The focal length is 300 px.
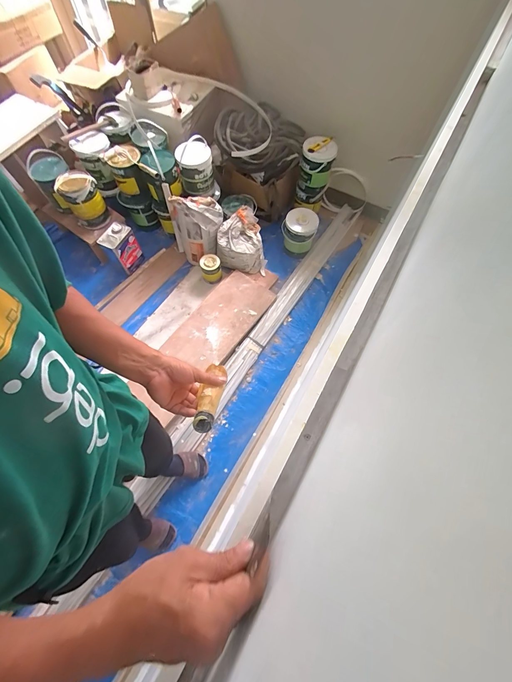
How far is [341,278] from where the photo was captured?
1710mm

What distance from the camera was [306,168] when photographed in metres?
1.519

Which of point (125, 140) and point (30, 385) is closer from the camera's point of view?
point (30, 385)

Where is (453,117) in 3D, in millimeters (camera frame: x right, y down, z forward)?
(395, -446, 602)

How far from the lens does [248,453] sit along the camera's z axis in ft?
4.498

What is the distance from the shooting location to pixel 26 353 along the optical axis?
0.258m

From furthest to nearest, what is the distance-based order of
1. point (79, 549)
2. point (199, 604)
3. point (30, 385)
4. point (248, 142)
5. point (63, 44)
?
point (63, 44) > point (248, 142) > point (79, 549) > point (30, 385) > point (199, 604)

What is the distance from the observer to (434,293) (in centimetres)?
54.4

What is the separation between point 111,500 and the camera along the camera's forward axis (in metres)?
0.468

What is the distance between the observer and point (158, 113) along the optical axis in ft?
4.887

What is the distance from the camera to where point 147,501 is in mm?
1235

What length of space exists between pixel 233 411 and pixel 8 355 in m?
1.213

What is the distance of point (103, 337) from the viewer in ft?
1.468

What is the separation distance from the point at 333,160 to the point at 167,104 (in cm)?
85.4

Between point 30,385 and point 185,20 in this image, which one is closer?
point 30,385

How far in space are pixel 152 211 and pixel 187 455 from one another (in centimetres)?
126.9

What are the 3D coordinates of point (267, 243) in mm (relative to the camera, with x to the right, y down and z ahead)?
(69, -588, 1811)

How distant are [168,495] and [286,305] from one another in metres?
1.047

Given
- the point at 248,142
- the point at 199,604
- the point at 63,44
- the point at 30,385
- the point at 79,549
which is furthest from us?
the point at 63,44

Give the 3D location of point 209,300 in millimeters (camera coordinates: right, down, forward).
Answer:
(-248, -217, 1597)

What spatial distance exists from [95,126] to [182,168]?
531 millimetres

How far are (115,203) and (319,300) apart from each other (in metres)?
1.241

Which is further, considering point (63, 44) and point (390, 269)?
point (63, 44)
